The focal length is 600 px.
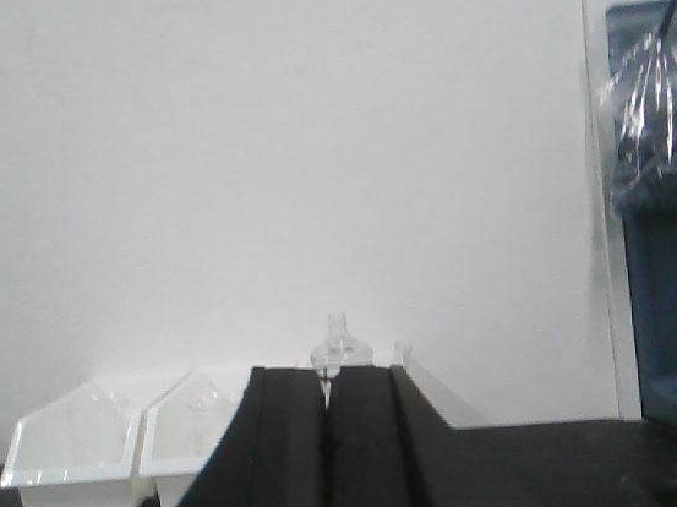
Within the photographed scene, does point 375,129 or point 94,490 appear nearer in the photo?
point 94,490

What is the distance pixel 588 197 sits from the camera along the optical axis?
862 mm

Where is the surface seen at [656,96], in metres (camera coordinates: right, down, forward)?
(0.399, -0.198, 0.770)

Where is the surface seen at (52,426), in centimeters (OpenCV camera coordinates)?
(-36.2, 21.9, 76.4)

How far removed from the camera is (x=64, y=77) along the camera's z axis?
35.26 inches

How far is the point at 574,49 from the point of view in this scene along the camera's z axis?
85.4 cm

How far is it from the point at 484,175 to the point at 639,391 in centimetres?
36.5

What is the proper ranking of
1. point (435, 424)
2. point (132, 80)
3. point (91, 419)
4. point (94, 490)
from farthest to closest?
point (132, 80) → point (91, 419) → point (94, 490) → point (435, 424)

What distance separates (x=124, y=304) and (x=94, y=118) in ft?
0.923

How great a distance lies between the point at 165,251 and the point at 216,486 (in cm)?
85.4

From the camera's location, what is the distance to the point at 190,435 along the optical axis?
0.716m

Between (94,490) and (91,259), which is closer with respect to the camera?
(94,490)

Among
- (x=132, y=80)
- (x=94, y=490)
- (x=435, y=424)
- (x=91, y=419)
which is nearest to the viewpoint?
(x=435, y=424)

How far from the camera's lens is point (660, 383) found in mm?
818

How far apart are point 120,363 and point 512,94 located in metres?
0.696

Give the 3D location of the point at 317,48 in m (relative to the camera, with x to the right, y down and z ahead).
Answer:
(-0.030, -0.297, 0.872)

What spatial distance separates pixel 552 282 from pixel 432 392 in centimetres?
23.3

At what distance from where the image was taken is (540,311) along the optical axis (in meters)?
0.872

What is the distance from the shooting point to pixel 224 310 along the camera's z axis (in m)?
0.898

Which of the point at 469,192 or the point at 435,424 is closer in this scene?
the point at 435,424

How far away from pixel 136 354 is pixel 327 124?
1.469 ft

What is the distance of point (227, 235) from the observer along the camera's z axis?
89.3 centimetres

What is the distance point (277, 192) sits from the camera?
886 mm
